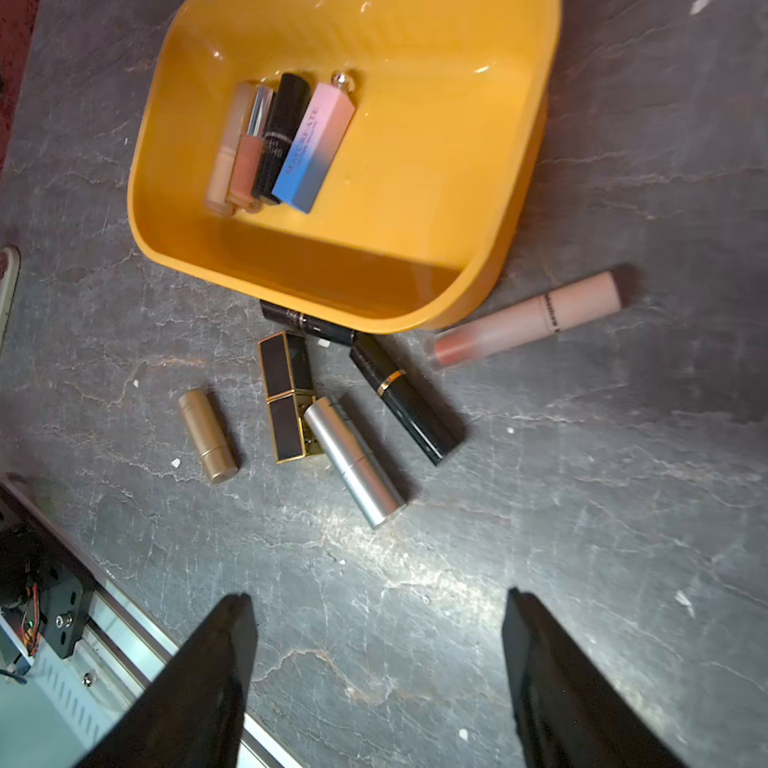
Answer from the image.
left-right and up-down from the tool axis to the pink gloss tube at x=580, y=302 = Right 4 inches and up 1 inch.
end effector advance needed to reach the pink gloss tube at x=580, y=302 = 5 inches.
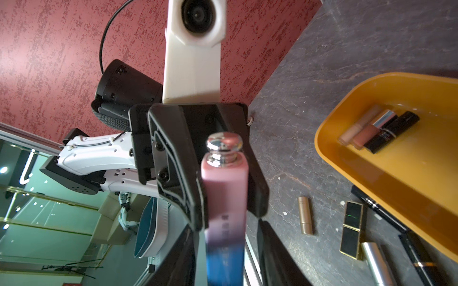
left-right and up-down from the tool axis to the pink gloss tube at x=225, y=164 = Left 0 inches and up 2 inches.
